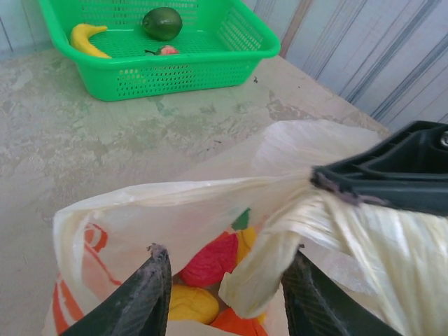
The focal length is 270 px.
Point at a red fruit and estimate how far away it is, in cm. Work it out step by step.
Position in the image: (206, 269)
Edges: (187, 284), (237, 243)
Size in pixels = sqrt((237 - 187)^2 + (284 - 243)^2) = 65 px
Actual size ≈ 6.3 cm
Distance from the camera = focal length * actual size / size in pixels = 270 * 6.3 / 65 = 26.2 cm
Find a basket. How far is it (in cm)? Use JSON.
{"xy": [222, 41], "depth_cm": 61.4}
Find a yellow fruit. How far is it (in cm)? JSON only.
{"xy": [193, 304], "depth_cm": 26.0}
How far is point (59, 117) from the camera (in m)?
0.387
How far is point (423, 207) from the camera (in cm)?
6.7
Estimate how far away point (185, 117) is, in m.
0.457
